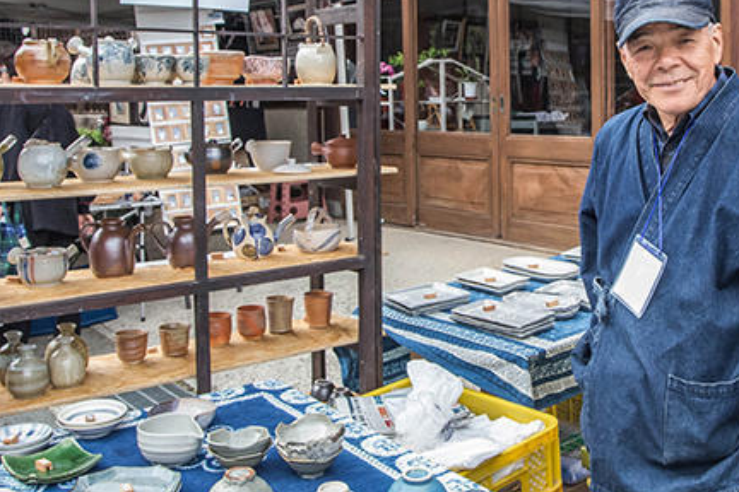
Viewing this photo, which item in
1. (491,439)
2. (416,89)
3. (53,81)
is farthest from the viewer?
(416,89)

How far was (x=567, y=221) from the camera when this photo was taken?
21.0 ft

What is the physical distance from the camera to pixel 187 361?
12.5ft

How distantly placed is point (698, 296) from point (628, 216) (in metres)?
0.26

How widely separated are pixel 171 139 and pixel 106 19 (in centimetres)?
421

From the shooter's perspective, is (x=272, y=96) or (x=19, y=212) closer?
(x=272, y=96)

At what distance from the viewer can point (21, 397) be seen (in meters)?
3.44

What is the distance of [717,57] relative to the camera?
5.68 feet

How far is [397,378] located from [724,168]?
7.99 ft

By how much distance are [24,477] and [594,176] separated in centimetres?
144

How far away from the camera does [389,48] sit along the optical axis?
8179 millimetres

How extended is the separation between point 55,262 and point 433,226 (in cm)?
455

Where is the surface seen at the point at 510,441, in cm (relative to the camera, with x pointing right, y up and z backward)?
(41, -56, -258)

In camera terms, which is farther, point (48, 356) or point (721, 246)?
point (48, 356)

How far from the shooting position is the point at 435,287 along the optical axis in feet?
12.2

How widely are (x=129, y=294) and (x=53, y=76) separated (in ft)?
2.70

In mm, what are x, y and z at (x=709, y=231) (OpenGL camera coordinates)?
(669, 26, -1674)

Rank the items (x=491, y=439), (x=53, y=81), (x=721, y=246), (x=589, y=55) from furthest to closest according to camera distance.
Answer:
(x=589, y=55)
(x=53, y=81)
(x=491, y=439)
(x=721, y=246)

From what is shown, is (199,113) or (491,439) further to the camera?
(199,113)

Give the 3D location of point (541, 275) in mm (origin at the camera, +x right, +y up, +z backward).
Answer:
(762, -133, -3867)

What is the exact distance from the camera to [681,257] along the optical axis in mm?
1721

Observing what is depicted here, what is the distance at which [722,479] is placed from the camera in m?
1.73

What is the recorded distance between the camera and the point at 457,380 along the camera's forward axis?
286cm
